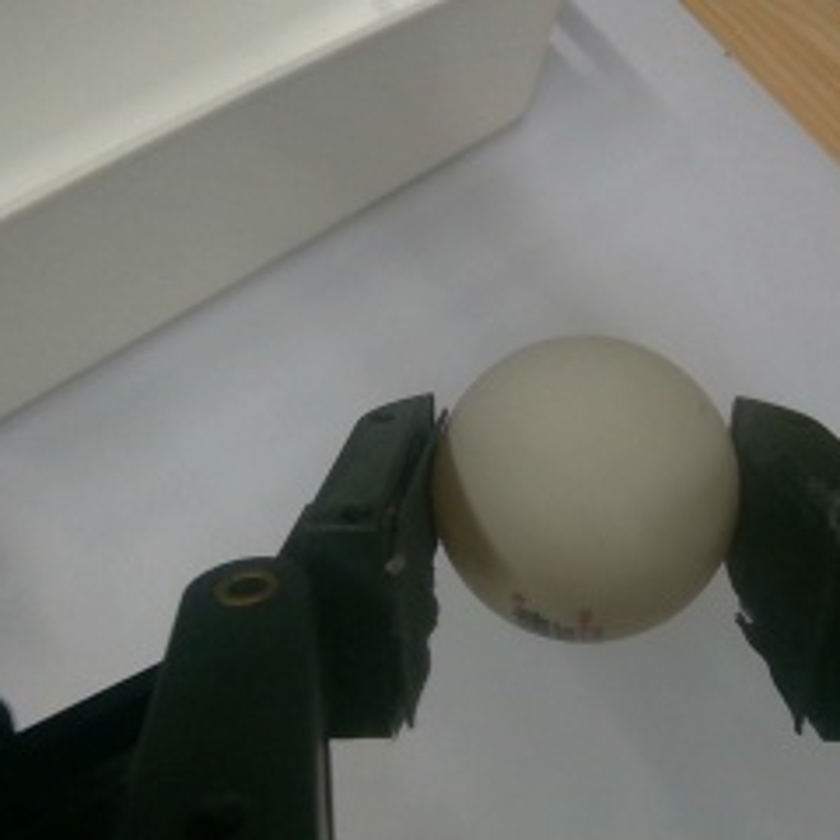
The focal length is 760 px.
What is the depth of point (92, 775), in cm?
6.3
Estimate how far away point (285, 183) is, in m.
0.241
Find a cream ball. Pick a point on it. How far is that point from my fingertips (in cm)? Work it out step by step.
Where the fingertips would meet: pixel (566, 463), depth ≈ 11.2 cm
Cream ball: pixel (582, 484), depth ≈ 8.7 cm
Forward = object depth − fingertip depth = 8.7 − 11.2 = -2.5 cm
Right of the fingertips ≈ 0.0 cm
Down from the fingertips ≈ 0.1 cm
Total distance = √(forward² + right² + down²) = √((-2.5)² + 0.0² + 0.1²) = 2.5 cm
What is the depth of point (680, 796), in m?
0.248
